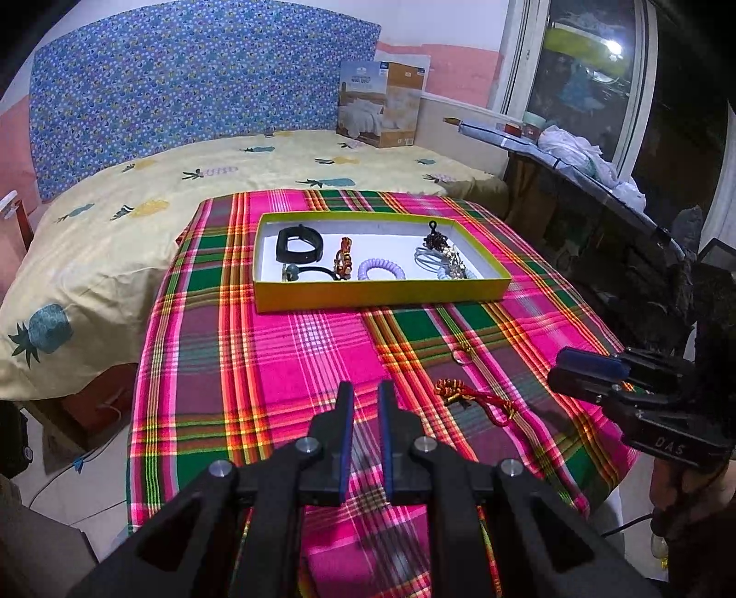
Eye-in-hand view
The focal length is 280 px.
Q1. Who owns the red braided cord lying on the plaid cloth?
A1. Can't tell from the photo.

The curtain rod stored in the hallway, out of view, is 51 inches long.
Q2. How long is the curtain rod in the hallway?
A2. 51 inches

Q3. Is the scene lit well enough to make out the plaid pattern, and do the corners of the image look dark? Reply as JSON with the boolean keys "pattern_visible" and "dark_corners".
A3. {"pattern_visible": true, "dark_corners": true}

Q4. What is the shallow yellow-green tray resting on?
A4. A table covered with plaid cloth.

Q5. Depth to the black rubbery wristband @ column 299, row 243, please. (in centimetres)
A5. Around 33.6 centimetres

